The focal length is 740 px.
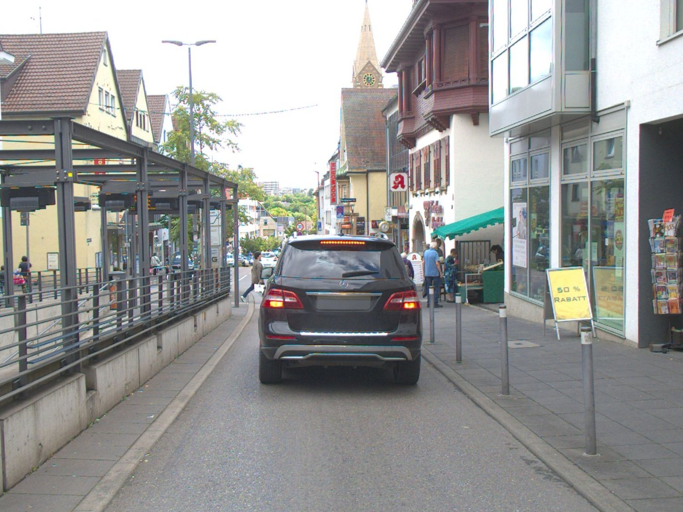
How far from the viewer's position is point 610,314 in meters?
12.5

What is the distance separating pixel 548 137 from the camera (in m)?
14.8

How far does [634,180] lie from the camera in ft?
36.3

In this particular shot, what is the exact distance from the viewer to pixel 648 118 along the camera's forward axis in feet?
34.7

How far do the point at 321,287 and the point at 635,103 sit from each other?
19.3ft

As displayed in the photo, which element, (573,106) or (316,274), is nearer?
(316,274)

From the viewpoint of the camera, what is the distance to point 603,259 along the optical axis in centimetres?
1240

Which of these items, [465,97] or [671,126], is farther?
[465,97]

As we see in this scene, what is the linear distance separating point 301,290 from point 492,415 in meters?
2.36

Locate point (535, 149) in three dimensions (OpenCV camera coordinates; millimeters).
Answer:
(4003, -2103, 15448)

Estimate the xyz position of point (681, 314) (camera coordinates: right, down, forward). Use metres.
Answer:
(4.91, 0.81, 10.90)

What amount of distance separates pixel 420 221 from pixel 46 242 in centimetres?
2094

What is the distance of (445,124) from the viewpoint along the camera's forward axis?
23942mm

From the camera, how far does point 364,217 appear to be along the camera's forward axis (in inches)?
2322

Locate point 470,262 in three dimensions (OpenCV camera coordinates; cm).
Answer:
(400, 18, 2313)

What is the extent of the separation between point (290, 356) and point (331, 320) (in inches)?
22.9

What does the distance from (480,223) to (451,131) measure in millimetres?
4251

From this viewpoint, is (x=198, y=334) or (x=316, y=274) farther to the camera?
(x=198, y=334)

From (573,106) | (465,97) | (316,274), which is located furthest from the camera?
(465,97)

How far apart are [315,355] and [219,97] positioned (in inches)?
761

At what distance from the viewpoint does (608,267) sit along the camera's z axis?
12784mm

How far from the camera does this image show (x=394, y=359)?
804 centimetres

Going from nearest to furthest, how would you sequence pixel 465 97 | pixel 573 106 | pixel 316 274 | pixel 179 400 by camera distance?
pixel 179 400 < pixel 316 274 < pixel 573 106 < pixel 465 97
